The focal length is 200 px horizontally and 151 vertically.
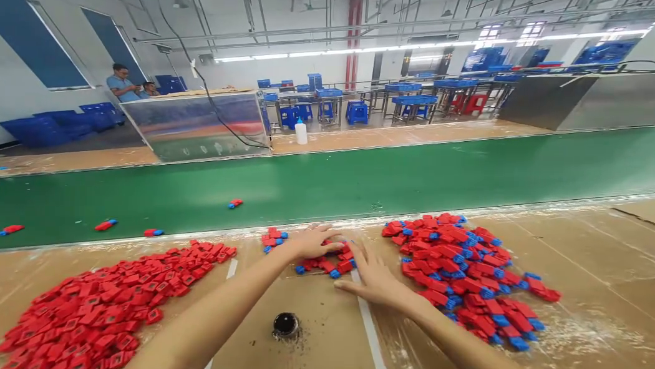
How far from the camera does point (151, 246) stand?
0.509 meters

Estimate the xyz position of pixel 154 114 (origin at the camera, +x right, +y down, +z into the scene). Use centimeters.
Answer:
(-81.2, -43.2, 81.0)

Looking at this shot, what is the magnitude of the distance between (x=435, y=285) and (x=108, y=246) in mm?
833

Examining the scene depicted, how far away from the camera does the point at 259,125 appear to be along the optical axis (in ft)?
3.038

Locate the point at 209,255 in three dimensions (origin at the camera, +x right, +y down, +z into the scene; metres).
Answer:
(-0.288, 0.230, 0.466)

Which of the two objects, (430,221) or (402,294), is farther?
(430,221)

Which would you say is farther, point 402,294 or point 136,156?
point 136,156

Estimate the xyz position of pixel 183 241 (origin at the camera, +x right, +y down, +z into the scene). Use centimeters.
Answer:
(-39.9, 21.0, 51.8)

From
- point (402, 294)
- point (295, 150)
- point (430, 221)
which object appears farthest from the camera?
point (295, 150)

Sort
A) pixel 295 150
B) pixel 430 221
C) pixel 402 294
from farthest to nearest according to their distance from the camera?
pixel 295 150
pixel 430 221
pixel 402 294

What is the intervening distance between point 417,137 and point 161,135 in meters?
1.421

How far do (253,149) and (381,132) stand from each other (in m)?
0.792

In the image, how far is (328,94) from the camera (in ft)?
10.806

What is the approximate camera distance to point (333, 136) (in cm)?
127.7

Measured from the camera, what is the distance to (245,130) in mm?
940

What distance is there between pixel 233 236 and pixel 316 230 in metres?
0.238

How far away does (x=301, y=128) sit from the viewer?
3.705 ft

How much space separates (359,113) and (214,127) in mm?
3827

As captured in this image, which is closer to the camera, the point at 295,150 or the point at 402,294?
the point at 402,294

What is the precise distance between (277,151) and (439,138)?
37.56 inches

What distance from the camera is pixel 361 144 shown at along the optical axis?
1.170 m

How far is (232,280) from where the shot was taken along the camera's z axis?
0.293 m

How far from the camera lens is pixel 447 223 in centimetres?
52.8
